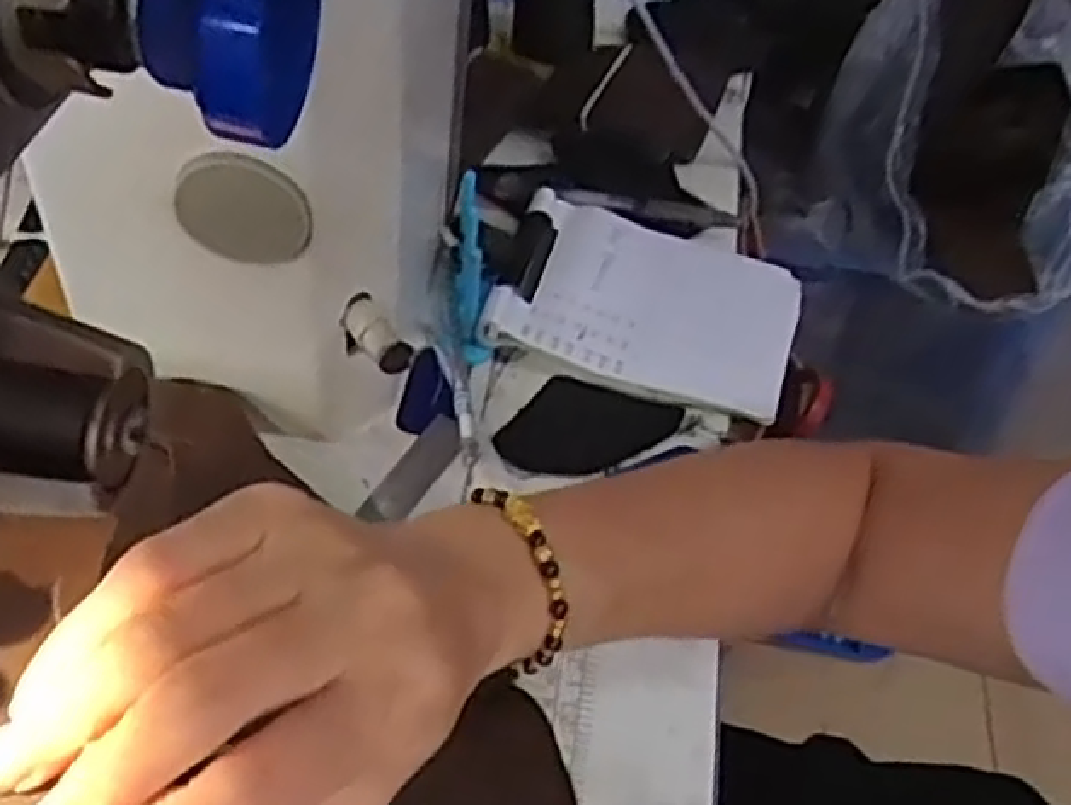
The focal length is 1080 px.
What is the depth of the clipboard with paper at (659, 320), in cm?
54.1
